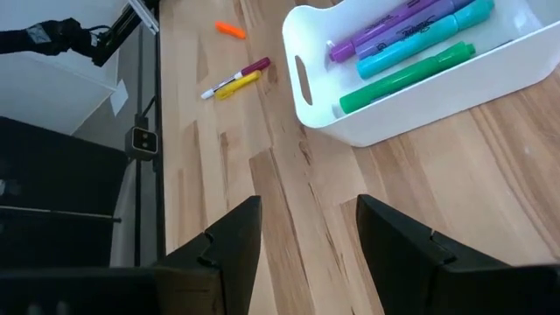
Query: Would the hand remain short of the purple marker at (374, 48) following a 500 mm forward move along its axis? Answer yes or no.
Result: no
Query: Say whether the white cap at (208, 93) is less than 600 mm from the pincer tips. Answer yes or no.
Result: yes
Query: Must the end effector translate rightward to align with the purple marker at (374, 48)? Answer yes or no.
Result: yes
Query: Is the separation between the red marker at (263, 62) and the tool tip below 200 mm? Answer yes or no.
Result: no
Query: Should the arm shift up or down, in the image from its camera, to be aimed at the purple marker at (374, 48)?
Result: Needs to go up.
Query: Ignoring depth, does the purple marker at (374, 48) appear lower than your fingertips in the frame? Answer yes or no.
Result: No.
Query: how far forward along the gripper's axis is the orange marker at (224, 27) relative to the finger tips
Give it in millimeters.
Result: About 418 mm.
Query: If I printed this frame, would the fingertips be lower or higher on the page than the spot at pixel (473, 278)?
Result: In the frame, the fingertips appear higher than the spot at pixel (473, 278).
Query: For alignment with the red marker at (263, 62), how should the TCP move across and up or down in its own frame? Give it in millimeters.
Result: It's 41 mm left and 40 mm up.
